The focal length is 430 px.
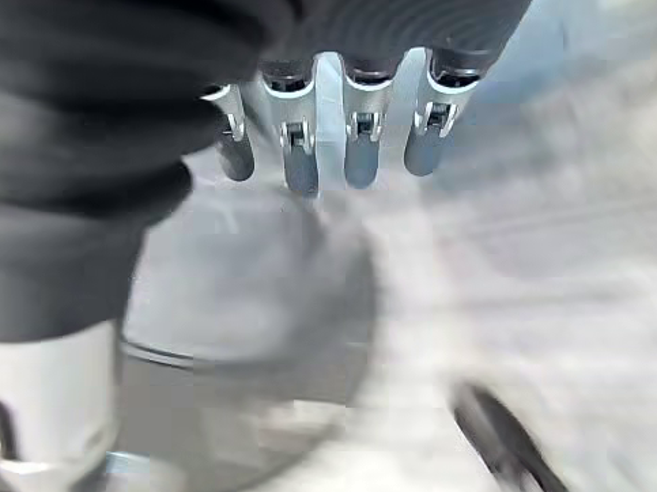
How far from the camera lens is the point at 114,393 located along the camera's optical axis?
0.271 feet

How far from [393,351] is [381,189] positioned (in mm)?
236

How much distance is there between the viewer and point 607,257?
48.9 cm

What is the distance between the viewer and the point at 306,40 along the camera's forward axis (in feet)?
0.22

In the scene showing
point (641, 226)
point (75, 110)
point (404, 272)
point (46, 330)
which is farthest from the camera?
point (404, 272)

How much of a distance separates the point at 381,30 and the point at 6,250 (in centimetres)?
6.1

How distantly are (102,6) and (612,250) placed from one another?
561mm

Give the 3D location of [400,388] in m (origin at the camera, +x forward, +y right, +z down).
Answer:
(0.592, 0.101, 0.200)

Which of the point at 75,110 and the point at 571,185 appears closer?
the point at 75,110

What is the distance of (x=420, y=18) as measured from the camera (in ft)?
0.22

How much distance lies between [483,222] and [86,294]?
0.55 meters

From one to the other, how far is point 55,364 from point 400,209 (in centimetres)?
57.4

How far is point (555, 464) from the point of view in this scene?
19.35 inches

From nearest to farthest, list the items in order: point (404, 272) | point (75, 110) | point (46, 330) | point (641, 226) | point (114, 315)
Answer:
point (75, 110) → point (46, 330) → point (114, 315) → point (641, 226) → point (404, 272)

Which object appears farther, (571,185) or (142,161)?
(571,185)

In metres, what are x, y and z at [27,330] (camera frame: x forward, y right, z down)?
(0.067, -0.048, 0.014)

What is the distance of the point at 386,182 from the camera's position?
63.4 centimetres

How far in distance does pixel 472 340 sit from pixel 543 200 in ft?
0.63

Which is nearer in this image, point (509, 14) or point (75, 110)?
point (75, 110)

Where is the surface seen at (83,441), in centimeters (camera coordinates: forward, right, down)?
(8.0, -4.7, 3.7)

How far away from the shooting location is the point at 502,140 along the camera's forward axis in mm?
561

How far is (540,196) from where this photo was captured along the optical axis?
0.53 metres

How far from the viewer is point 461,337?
55.8 cm
